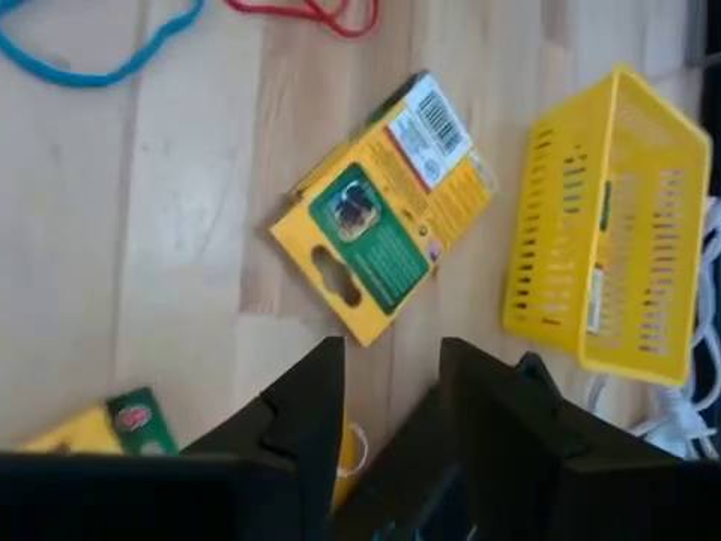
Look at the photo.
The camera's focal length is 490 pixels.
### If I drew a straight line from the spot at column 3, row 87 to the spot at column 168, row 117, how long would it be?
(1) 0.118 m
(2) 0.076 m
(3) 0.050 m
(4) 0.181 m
3

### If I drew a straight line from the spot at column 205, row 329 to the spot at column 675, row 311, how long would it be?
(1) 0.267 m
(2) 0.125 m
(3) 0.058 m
1

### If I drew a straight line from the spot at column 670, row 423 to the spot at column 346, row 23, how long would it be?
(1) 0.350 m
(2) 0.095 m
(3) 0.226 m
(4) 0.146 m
1

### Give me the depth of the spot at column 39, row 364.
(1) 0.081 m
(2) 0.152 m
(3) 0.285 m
2

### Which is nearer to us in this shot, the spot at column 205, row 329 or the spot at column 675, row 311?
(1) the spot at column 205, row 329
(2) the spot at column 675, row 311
1

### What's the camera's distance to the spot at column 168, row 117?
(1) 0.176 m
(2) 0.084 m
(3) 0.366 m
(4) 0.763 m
1

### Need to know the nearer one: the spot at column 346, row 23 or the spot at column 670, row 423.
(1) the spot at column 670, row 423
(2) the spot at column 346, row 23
2

